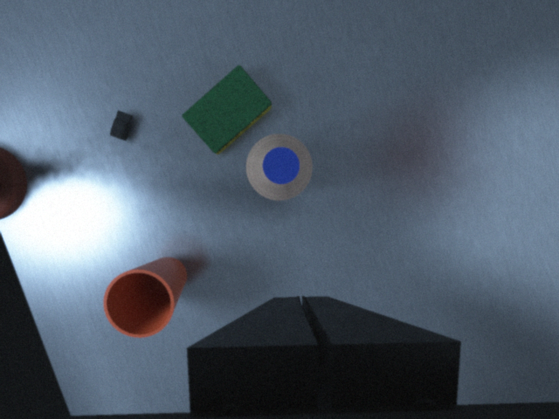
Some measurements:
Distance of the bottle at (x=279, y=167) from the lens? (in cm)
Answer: It's about 29.9 cm away.
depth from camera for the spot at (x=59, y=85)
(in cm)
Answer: Close to 42.8 cm.
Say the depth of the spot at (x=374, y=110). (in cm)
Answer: That's 44.2 cm.
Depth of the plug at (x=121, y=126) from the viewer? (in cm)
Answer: The depth is 41.7 cm.
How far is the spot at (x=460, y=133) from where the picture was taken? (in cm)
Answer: The camera is 44.8 cm from the spot at (x=460, y=133).
